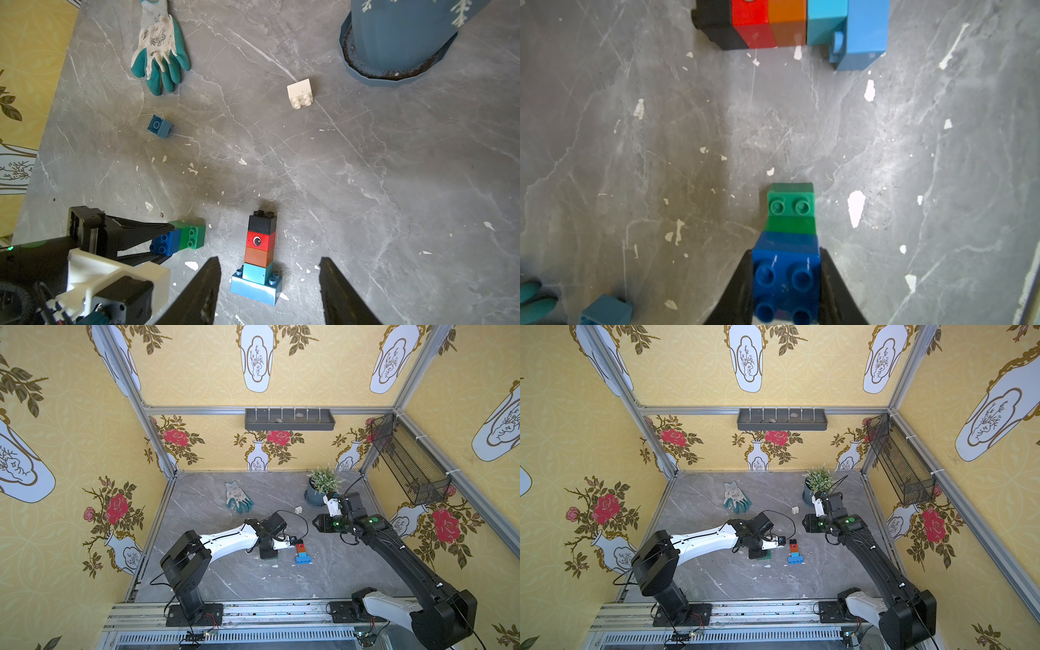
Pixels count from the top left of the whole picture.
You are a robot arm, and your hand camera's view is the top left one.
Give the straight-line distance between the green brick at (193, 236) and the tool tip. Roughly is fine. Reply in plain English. Around 226 mm to the green brick at (193, 236).
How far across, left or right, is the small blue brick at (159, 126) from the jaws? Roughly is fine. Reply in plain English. Maybe 205 mm to the left.
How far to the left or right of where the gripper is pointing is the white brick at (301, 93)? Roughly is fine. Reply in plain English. Roughly 47 mm to the right.
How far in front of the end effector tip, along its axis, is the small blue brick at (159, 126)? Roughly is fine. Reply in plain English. Close to 276 mm.
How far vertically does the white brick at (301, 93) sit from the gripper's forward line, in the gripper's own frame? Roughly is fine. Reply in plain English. Offset is 55 mm up.
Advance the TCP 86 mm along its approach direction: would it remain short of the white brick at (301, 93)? Yes.
